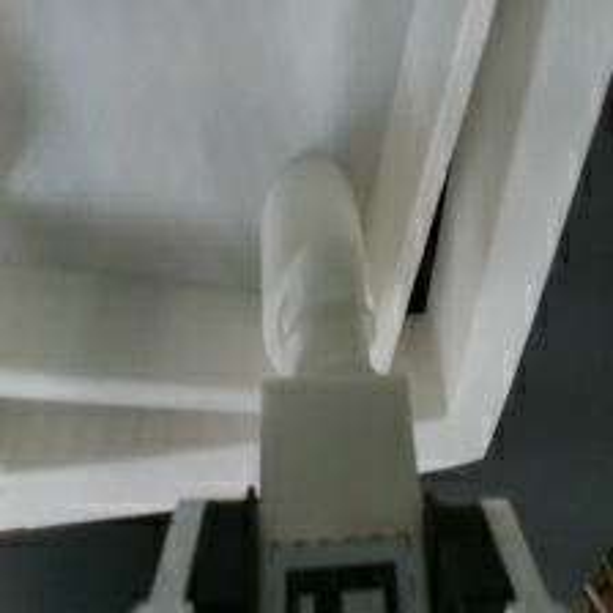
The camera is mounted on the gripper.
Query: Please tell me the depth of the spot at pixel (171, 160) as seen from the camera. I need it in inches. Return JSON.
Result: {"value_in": 5.2}
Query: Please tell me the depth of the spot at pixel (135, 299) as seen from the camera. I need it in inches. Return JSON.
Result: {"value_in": 5.8}
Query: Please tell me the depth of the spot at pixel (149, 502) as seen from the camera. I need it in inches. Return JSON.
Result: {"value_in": 6.1}
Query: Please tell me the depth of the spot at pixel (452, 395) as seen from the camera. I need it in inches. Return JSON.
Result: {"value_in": 6.0}
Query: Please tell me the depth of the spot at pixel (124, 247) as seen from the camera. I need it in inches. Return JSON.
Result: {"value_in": 5.7}
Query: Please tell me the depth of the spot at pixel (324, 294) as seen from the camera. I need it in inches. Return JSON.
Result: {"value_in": 3.6}
